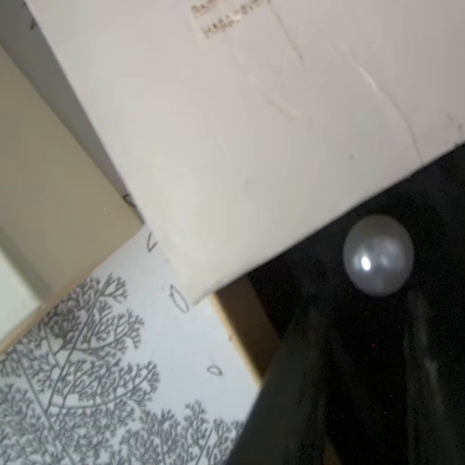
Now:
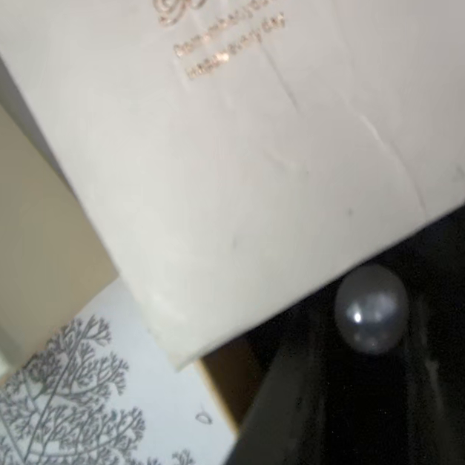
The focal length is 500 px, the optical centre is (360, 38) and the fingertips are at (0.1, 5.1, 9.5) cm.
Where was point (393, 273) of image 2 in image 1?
[398, 222]
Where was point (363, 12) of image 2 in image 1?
out of view
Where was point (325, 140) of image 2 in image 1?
[328, 91]
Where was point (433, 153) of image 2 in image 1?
[426, 102]
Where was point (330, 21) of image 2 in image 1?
out of view
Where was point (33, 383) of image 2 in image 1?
[54, 339]
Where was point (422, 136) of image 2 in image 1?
[415, 87]
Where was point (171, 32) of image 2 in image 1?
out of view
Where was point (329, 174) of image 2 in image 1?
[332, 122]
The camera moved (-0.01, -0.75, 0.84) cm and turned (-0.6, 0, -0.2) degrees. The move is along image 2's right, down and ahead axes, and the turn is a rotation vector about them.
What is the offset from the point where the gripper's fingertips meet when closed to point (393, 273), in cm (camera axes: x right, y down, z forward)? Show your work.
In image 1: (398, 222)
Lens distortion: small
Corrected for the turn = (398, 222) rotated by (0.6, 0, 0.2) degrees = (397, 216)
Disparity in y = 216 − 273 = -57 px
Pixels from centre = 216 − 38 = 178 px
Depth = (focal length × move down − pixels from centre × move ahead) ÷ disparity = (500 × (-0.75) − 178 × 0.84) ÷ (-57) = (-375 − 149.52) ÷ (-57) = -524.52 ÷ (-57) = 9.2 cm
Right of the camera ≈ 0.6 cm
Down from the camera ≈ 4.0 cm
From the fingertips = (right, down, depth) − fingertips = (0.6, 4.0, 9.2) − (0.1, 5.1, 9.5) = (0.5, -1.1, -0.3) cm
Between the fingers? maybe
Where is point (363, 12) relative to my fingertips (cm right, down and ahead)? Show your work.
In image 1: out of view, so can't triangulate
Depth ≈ 8.0 cm
Right of the camera = (x − centre x) × depth ÷ focal length = (363 − 360) × 8.0 ÷ 500 = 0.0 cm
Down from the camera = (y − centre y) × depth ÷ focal length = (12 − 38) × 8.0 ÷ 500 = -0.4 cm
From the fingertips = (right, down, depth) − fingertips = (0.0, -0.4, 8.0) − (0.1, 5.1, 9.5) = (-0.1, -5.5, -1.5) cm
Between the fingers? no
